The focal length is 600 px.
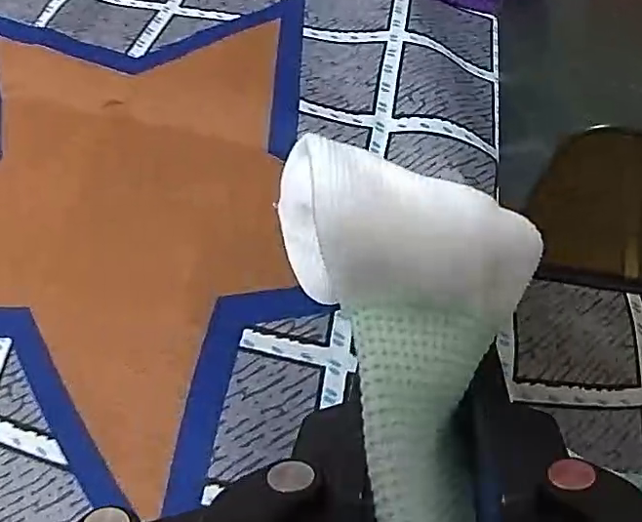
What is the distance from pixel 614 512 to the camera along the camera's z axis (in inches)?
2.68

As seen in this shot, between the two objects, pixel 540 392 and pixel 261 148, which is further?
pixel 261 148

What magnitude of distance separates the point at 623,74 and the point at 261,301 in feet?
0.338

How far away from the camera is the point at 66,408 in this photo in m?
0.133

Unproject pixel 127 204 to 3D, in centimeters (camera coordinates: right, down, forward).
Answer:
(-5.4, -1.5, 16.1)

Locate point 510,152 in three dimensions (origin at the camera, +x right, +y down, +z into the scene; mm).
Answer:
(53, -30, 162)

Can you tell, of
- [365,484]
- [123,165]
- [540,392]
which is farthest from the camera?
[123,165]

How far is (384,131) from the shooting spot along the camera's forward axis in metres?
0.181

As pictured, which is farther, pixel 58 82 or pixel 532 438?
pixel 58 82

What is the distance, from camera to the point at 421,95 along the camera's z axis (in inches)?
7.42

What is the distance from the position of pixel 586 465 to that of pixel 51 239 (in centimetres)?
14.0

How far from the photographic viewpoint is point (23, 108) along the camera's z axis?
0.568 ft

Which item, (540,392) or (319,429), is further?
(540,392)

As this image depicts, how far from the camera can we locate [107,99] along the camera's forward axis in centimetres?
17.8

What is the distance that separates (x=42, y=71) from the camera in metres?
0.181

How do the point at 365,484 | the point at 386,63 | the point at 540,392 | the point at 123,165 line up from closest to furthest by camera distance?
the point at 365,484 → the point at 540,392 → the point at 123,165 → the point at 386,63

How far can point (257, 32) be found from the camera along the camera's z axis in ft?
0.658

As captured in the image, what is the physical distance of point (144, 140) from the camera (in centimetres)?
17.2

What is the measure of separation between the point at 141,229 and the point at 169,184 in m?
0.016

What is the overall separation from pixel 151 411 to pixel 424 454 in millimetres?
74

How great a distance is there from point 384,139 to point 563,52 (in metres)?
0.065

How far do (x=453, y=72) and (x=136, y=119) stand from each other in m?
0.106

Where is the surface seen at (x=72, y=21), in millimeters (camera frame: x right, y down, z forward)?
(-94, -83, 194)
